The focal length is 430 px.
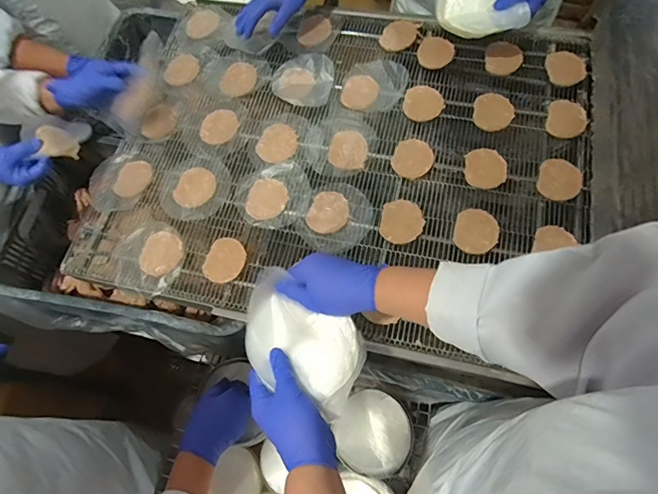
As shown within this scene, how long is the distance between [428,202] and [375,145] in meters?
0.134

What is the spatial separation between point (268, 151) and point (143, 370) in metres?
1.063

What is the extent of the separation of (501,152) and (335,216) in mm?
288

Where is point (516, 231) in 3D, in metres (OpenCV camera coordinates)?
(0.279, -0.023, 0.643)

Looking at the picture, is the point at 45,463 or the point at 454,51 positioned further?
the point at 454,51

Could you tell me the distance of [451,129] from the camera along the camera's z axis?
2.371ft

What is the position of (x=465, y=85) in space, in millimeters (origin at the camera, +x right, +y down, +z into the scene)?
(235, -279, 745)

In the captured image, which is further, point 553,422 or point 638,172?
point 638,172

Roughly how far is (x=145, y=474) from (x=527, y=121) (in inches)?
35.29

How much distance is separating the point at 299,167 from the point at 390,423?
1.510ft

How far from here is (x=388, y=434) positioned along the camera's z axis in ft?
2.419

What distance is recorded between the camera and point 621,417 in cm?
21.9

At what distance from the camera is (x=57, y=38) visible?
89.9cm

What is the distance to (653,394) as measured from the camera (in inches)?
8.70

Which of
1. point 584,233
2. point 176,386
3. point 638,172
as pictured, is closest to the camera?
point 638,172

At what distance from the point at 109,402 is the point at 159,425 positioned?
167 mm

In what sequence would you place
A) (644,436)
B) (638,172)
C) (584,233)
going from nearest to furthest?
(644,436)
(638,172)
(584,233)

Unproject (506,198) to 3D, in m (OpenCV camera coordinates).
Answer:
(0.272, -0.075, 0.664)

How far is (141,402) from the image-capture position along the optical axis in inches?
54.19

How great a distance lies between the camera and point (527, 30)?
77.8 centimetres

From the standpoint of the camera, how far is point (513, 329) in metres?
0.385

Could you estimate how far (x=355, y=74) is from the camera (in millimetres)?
774

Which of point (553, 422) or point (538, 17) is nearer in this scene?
point (553, 422)
